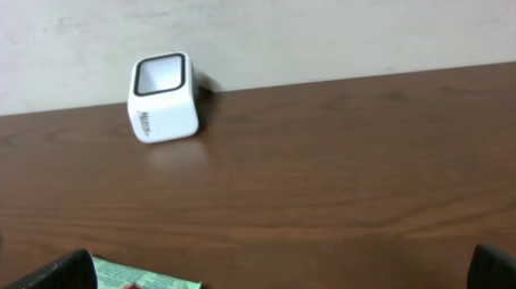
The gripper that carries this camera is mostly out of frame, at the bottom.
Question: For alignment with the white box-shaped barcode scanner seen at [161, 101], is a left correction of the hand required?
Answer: yes

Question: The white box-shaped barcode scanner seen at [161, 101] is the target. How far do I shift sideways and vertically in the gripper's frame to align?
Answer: It's 15.2 cm to the left and 7.2 cm down.

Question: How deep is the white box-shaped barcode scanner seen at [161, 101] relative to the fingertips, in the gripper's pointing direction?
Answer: About 38.2 cm, forward only.

